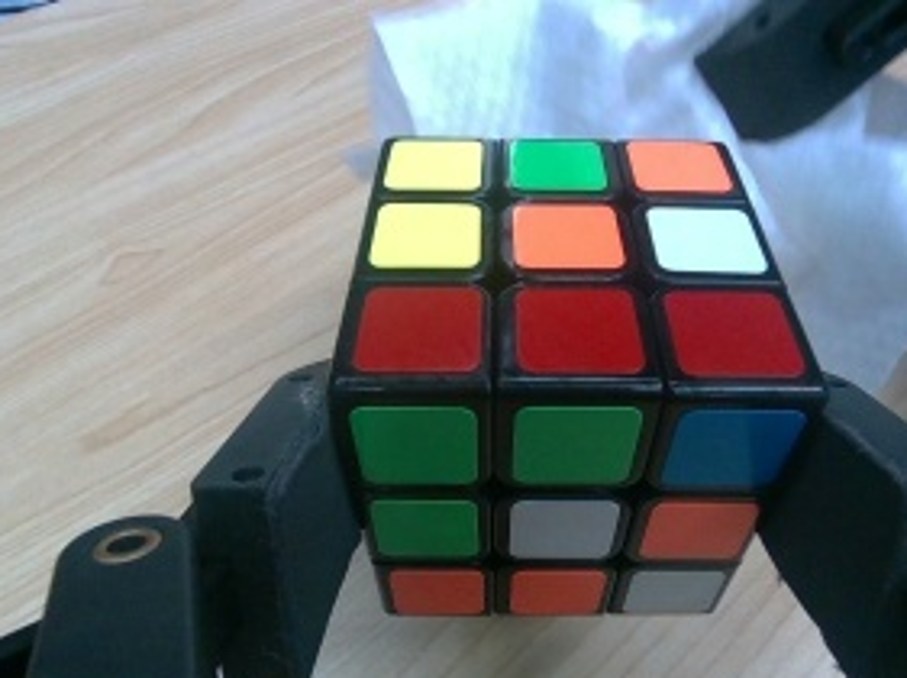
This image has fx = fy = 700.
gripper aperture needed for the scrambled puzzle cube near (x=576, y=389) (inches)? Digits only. 2
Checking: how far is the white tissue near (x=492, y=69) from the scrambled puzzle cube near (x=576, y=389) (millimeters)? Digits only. 81
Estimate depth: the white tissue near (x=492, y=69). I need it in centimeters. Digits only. 13
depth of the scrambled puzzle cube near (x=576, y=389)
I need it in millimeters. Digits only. 73
